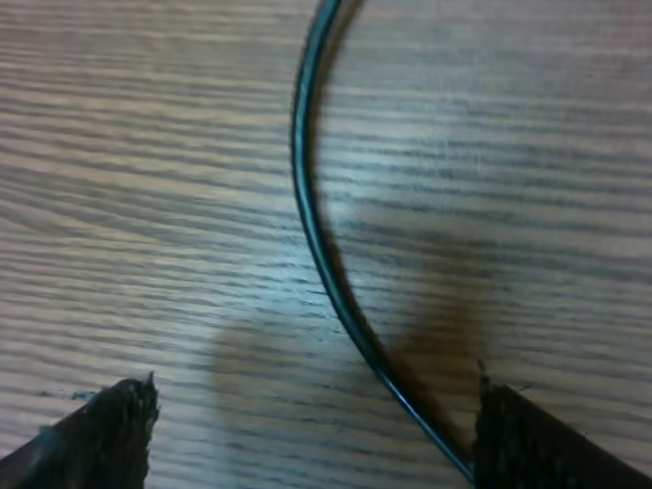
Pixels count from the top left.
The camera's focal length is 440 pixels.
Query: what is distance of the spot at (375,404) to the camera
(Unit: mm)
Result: Its depth is about 117 millimeters.
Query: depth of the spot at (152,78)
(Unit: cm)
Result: That's 13.1 centimeters.
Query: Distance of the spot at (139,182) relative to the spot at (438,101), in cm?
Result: 8.9 centimeters or so.
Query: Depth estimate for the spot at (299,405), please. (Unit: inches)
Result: Looks like 4.7 inches.
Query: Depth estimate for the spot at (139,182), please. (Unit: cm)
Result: Somewhere near 13.0 centimeters.
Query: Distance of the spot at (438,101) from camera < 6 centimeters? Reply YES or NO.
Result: NO
